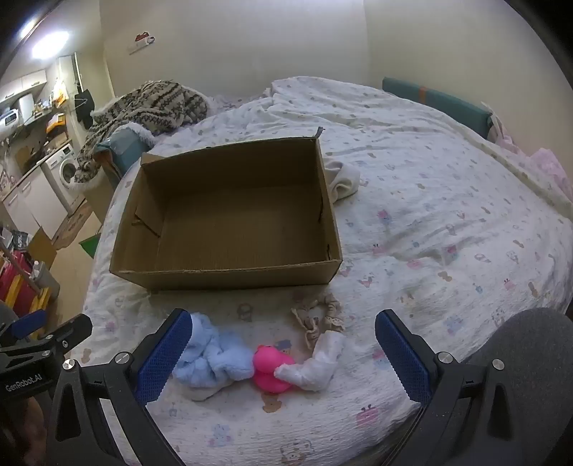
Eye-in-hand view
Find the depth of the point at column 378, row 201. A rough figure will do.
Around 15 inches.
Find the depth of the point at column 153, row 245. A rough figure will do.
Around 13 inches.
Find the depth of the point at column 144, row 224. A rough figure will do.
Around 12 inches.
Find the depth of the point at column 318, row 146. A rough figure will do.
Around 11 inches.
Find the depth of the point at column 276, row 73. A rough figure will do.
Around 52 inches.
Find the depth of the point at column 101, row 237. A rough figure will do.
Around 15 inches.
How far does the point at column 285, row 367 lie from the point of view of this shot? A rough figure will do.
Around 7 inches.
